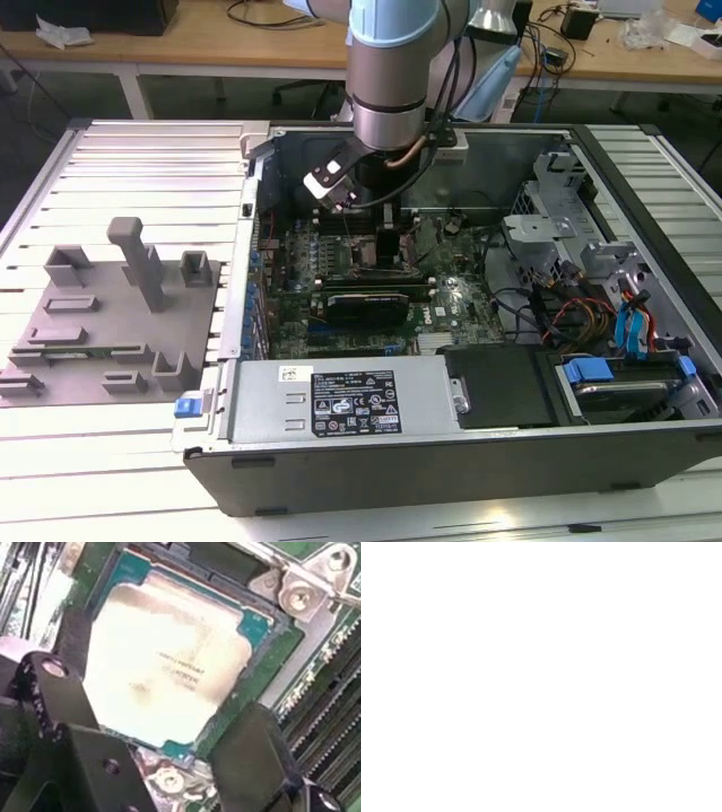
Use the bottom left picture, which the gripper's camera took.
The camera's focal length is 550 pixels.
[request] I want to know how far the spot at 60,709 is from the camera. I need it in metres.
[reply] about 0.097 metres
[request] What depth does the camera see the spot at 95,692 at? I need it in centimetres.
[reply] about 16.1 centimetres
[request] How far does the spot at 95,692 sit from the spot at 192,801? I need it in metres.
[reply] about 0.056 metres
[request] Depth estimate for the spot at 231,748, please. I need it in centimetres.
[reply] about 14.4 centimetres
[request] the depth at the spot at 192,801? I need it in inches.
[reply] about 7.5 inches
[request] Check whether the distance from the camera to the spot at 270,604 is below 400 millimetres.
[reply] yes
